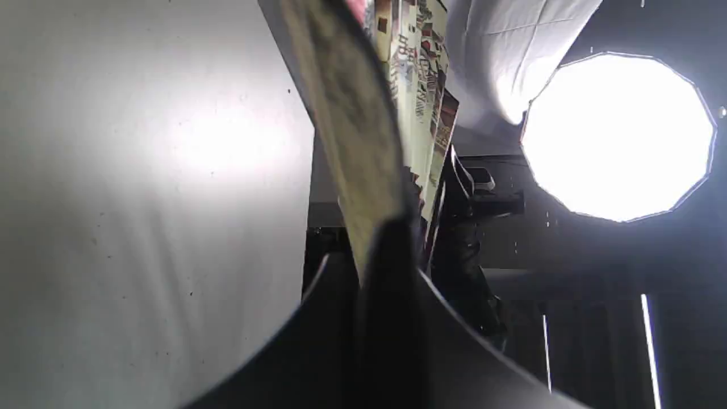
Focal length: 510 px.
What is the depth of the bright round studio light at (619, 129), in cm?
276.2
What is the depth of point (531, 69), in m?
2.418
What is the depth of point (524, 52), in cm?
225.9
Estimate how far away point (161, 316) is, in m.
0.352
